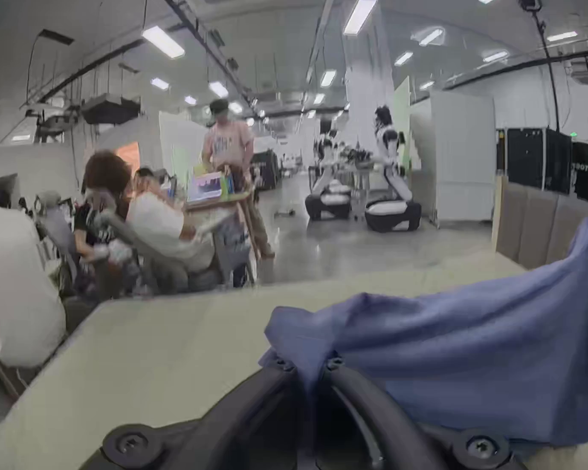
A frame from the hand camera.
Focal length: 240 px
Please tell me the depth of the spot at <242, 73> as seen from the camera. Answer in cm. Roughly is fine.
617 centimeters.
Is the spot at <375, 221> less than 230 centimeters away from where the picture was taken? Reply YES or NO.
NO.
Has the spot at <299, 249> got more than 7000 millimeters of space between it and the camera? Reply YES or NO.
NO.
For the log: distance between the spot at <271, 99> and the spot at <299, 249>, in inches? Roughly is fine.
224 inches.
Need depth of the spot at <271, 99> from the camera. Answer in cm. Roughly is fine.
656 centimeters.
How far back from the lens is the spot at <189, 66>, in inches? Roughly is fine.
204 inches.
